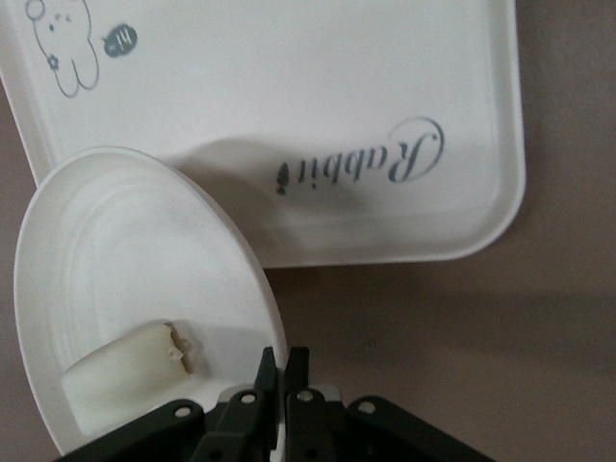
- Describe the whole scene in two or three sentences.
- A black gripper is at the bottom of the view, next to a tilted white plate holding a pale, roll-shaped item. Behind the plate is a white tray with grey printing that appears upside down, including the word "Rabbit". Everything is seen against a plain brownish surface.
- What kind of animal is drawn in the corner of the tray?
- A simple outlined cartoon rabbit is drawn there.
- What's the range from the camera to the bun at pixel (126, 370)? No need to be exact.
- 19 centimeters.
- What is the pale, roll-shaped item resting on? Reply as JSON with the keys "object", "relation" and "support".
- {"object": "pale roll-shaped item", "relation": "on", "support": "white plate"}
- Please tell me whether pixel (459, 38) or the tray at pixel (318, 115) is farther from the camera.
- The tray at pixel (318, 115).
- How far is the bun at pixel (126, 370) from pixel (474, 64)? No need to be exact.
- 21 centimeters.
